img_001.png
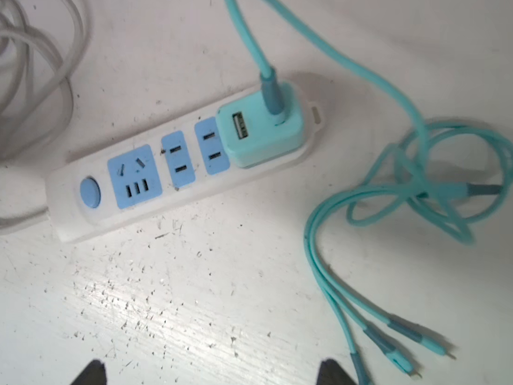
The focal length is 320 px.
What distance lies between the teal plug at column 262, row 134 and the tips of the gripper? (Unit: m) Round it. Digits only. 0.10
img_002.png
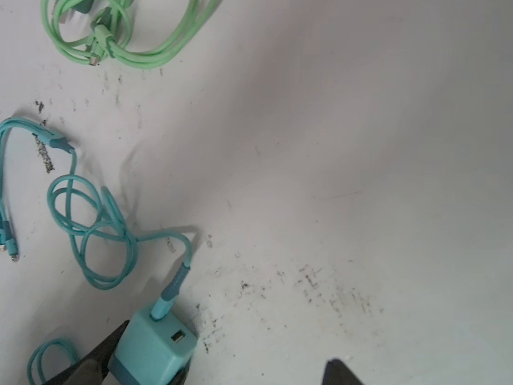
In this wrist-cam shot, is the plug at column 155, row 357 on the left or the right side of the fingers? left
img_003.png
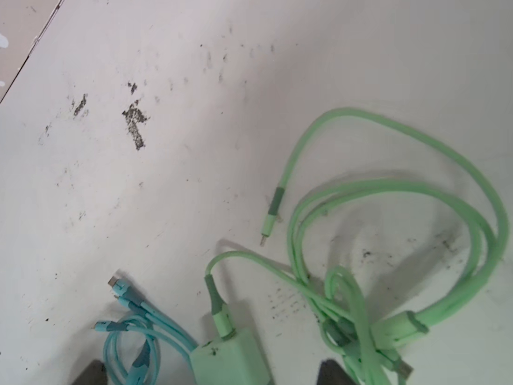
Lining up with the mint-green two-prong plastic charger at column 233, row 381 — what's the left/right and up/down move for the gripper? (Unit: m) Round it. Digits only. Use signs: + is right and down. (0.01, 0.09)
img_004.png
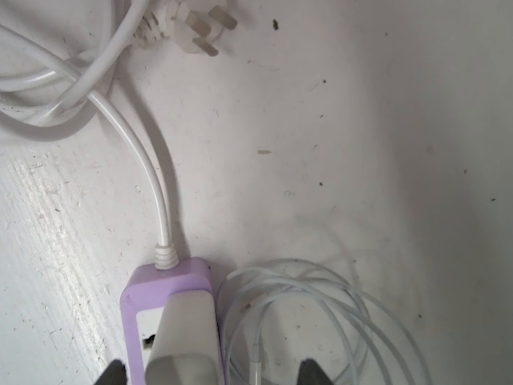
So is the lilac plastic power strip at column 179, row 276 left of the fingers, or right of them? left
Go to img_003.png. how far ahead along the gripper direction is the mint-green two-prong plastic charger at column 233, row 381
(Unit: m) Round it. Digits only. 0.06
